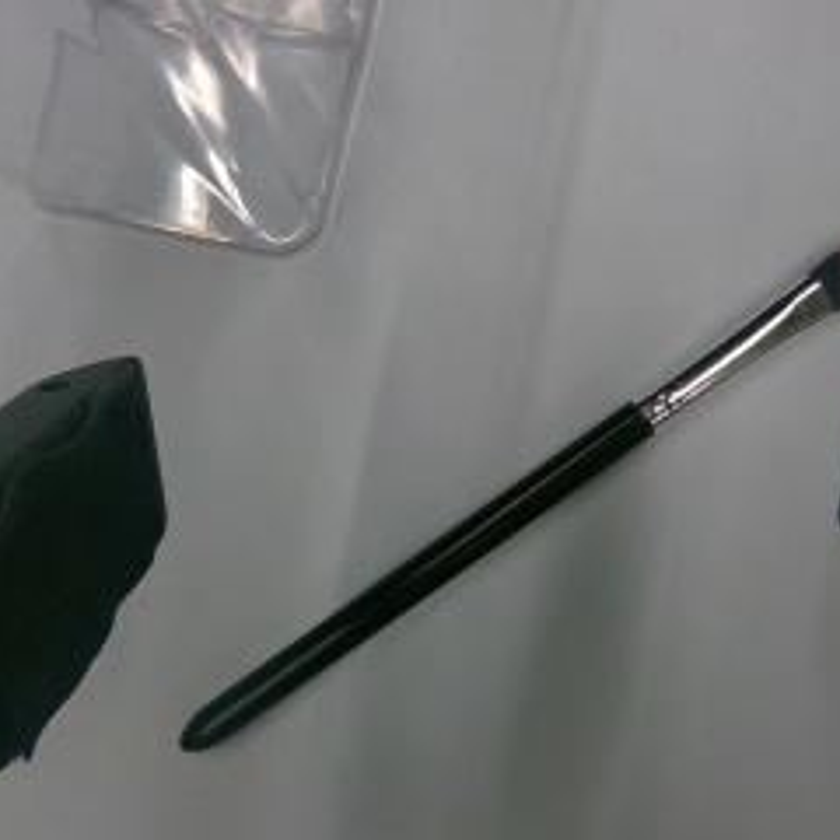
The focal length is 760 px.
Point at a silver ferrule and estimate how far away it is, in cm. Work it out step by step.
Location: (799, 306)
Edge pixels: (645, 411), (825, 291)
Size in the image = √((825 − 645)² + (411 − 291)²) = 216 px
Real size ≈ 4.2 cm
Depth = focal length × real size ÷ size in the image = 760 × 4.2 ÷ 216 = 14.8 cm
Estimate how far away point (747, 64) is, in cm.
14.9
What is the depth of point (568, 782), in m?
0.142
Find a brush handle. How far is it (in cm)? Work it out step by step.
Location: (624, 428)
Edge pixels: (182, 746), (644, 416)
Size in the image = √((644 − 182)² + (746 − 416)²) = 568 px
Real size ≈ 10.7 cm
Depth = focal length × real size ÷ size in the image = 760 × 10.7 ÷ 568 = 14.3 cm
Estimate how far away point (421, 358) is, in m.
0.147
